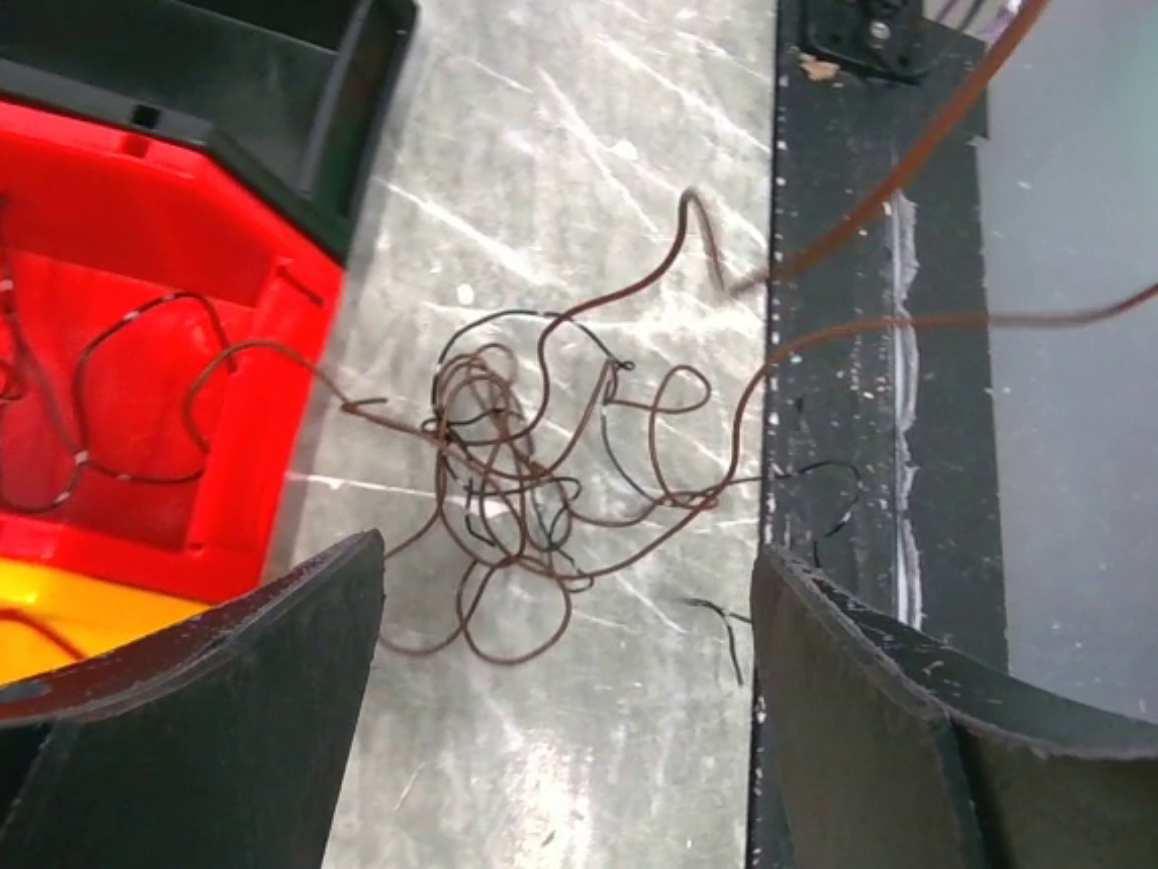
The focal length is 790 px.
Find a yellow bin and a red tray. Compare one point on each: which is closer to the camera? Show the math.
Yellow bin: at (95, 617), depth ≈ 20.1 cm
Red tray: at (118, 219), depth ≈ 24.6 cm
Depths: 20.1 < 24.6
Closer to the camera: yellow bin
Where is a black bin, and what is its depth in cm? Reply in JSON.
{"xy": [265, 71], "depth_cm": 31.9}
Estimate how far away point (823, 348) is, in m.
0.36
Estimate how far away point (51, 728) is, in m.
0.06
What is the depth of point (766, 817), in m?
0.30
